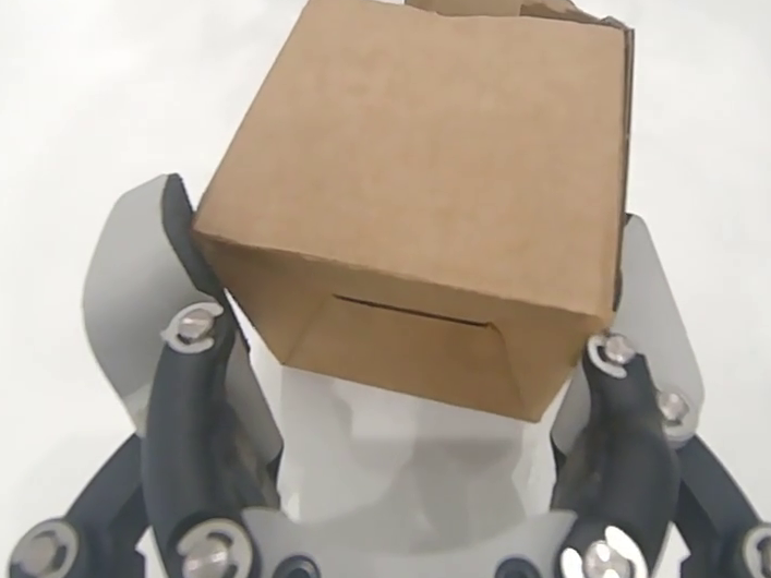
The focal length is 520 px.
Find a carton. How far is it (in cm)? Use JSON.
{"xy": [423, 163], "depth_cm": 10.3}
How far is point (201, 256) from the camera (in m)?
0.100
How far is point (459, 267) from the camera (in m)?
0.091
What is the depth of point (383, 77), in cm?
11.9
